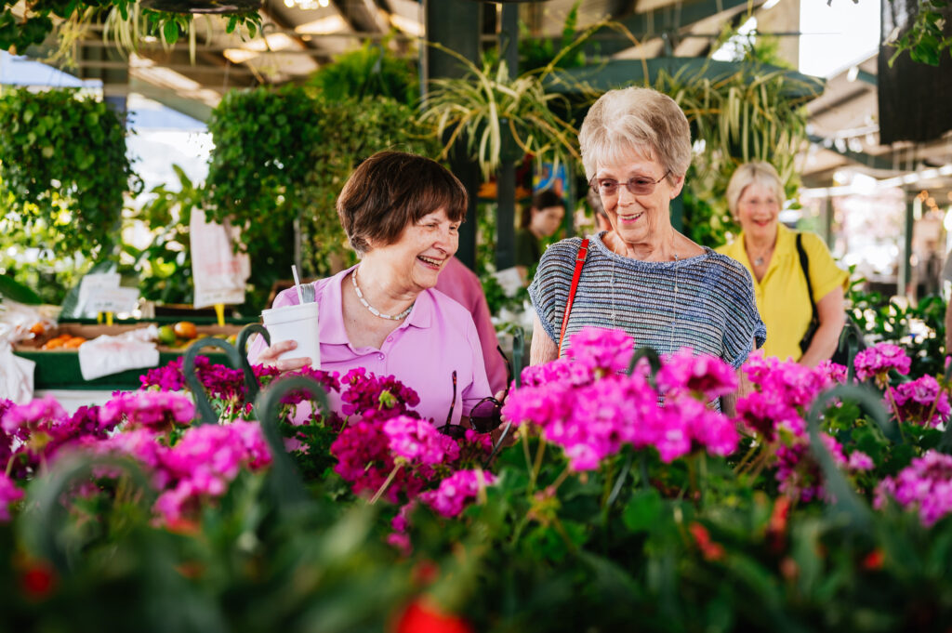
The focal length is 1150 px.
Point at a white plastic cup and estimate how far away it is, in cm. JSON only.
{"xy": [295, 330], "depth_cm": 160.5}
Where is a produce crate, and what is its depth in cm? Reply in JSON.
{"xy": [69, 359], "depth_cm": 286.6}
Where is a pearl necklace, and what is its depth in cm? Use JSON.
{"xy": [375, 309], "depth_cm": 188.8}
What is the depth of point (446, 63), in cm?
312.2
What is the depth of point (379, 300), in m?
1.89
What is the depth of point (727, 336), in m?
1.80
